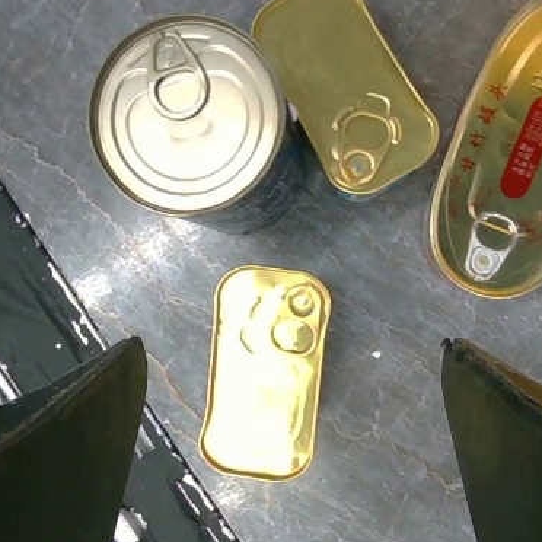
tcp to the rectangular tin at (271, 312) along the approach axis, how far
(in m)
0.081 meters
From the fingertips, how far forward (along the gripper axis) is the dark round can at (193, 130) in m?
0.100 meters
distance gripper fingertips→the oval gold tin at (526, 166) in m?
0.176 meters
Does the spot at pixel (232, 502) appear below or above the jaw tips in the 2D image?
Below
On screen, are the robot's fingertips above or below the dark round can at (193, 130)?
Below
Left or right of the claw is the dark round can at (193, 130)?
Left
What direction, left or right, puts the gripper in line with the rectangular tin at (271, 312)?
Left
